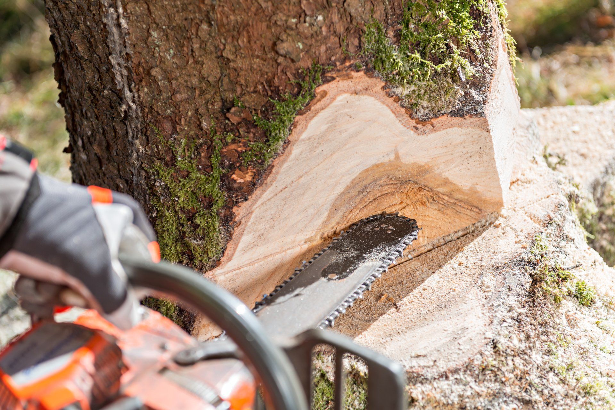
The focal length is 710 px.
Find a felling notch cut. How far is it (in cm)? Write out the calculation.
Location: (371, 178)
Opposite edges: (208, 274), (518, 109)
Size in pixels = √((518 − 208)² + (274 − 109)²) = 351 px
Physical size ≈ 51.4 cm
Distance from the camera = focal length × physical size / size in pixels = 710 × 51.4 / 351 = 104.0 cm
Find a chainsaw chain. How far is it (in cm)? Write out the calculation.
Location: (364, 285)
Opposite edges: (253, 311), (418, 228)
Size in pixels = √((418 − 253)² + (311 − 228)²) = 185 px
Physical size ≈ 24.4 cm
Distance from the camera = focal length × physical size / size in pixels = 710 × 24.4 / 185 = 93.6 cm
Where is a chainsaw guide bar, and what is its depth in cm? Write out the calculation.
Location: (336, 276)
Opposite edges: (266, 329), (413, 219)
Size in pixels = √((413 − 266)² + (329 − 219)²) = 184 px
Physical size ≈ 24.5 cm
Distance from the camera = focal length × physical size / size in pixels = 710 × 24.5 / 184 = 94.5 cm
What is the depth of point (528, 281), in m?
0.99
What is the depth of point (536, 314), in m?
0.97
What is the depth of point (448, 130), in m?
1.03
